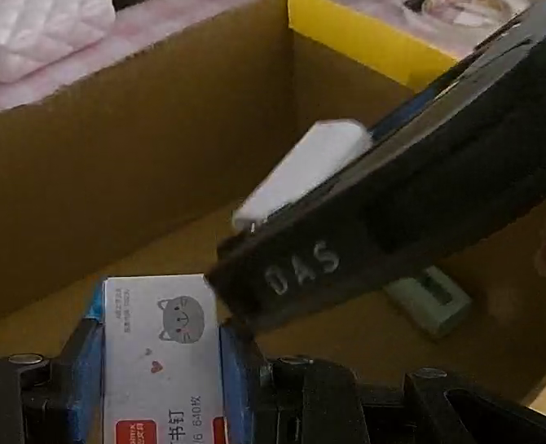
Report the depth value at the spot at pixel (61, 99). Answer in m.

0.251 metres

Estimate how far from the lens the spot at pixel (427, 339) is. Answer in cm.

28.7 centimetres

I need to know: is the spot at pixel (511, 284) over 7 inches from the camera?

Yes

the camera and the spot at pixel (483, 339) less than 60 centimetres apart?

Yes

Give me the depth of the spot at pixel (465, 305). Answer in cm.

28.8 centimetres

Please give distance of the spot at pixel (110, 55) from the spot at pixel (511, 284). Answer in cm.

39.4 centimetres

